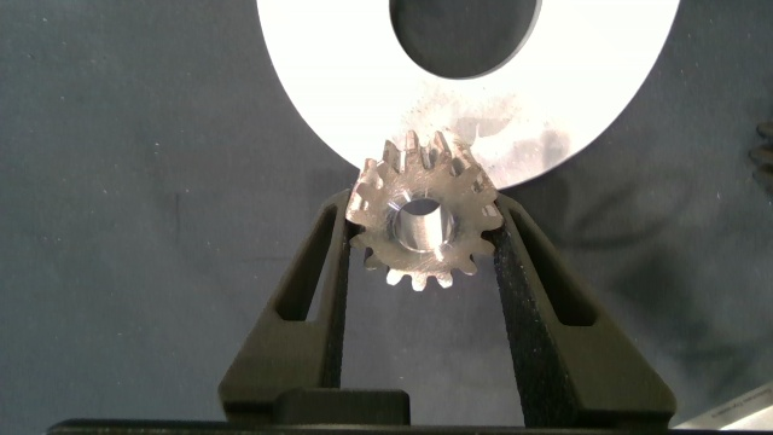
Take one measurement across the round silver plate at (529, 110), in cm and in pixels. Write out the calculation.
Real size ≈ 12.9 cm
Opposite edges: (289, 94), (633, 94)
Size in pixels = 633 - 289 = 344 px
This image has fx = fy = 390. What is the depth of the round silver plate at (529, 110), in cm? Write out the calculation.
Depth = focal length * real size / size in pixels = 390 * 12.9 / 344 = 14.6 cm
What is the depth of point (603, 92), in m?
0.145
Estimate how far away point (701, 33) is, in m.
0.139
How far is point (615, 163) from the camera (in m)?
0.160
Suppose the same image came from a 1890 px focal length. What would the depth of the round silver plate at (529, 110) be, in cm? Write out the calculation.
Depth = focal length * real size / size in pixels = 1890 * 12.9 / 344 = 70.9 cm
